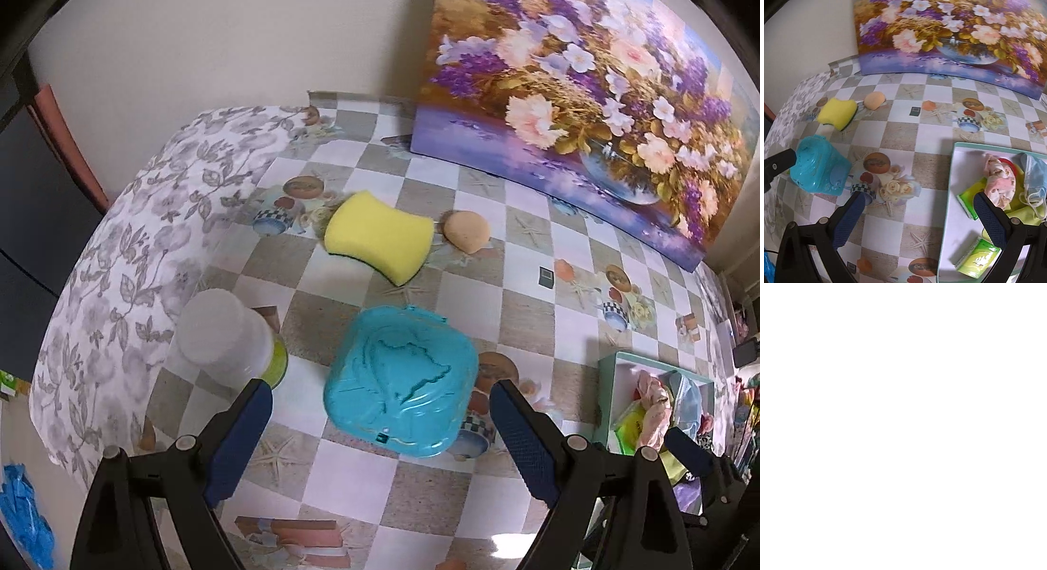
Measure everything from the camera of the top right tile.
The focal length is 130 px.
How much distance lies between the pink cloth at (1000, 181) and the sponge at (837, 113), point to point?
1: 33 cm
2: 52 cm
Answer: 1
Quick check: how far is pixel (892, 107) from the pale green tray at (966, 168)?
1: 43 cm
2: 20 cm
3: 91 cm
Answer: 2
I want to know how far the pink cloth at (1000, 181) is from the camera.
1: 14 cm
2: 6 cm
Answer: 1
